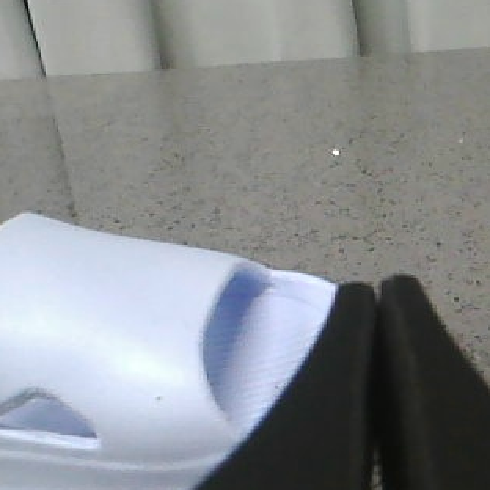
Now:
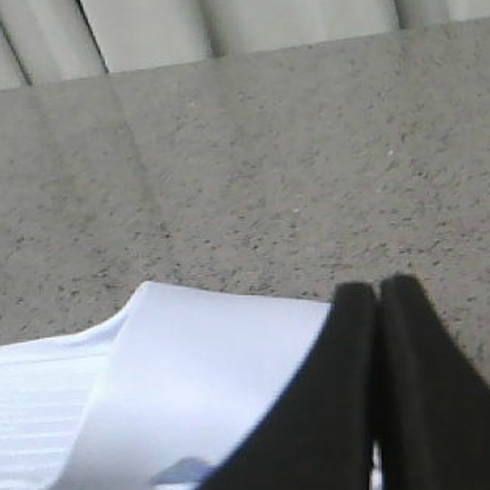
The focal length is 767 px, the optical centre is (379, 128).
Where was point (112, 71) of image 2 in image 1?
[49, 75]
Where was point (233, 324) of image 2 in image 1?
[118, 261]
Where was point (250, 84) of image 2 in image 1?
[194, 91]
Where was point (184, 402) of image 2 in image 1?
[38, 329]
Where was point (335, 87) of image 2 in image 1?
[284, 97]
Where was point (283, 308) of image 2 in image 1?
[183, 255]
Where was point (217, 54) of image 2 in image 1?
[164, 66]
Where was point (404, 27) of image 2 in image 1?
[364, 54]
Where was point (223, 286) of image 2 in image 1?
hidden
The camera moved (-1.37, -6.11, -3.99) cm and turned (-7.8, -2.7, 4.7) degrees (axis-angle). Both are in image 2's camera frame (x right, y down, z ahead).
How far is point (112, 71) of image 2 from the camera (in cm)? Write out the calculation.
In image 1: (49, 75)
Lens distortion: small
Without the rotation = (49, 75) rotated by (7.8, 2.7, -4.7) degrees = (79, -3)
Parallax in y = -3 - 71 = -74 px
Pixels from centre = -3 - 128 = -131 px
Depth = (focal length × move down - pixels from centre × move ahead) / parallax = (767 × (-6.11) - (-131) × (-3.99)) / (-74) = (-4686.37 - 522.69) / (-74) = -5209.06 / (-74) = 70.4 cm
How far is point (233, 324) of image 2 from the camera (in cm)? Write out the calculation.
In image 1: (118, 261)
Lens distortion: small
Without the rotation = (118, 261) rotated by (7.8, 2.7, -4.7) degrees = (169, 173)
Parallax in y = 173 - 324 = -151 px
Pixels from centre = 173 - 128 = 45 px
Depth = (focal length × move down - pixels from centre × move ahead) / parallax = (767 × (-6.11) - 45 × (-3.99)) / (-151) = (-4686.37 - (-179.55)) / (-151) = -4506.82 / (-151) = 29.8 cm
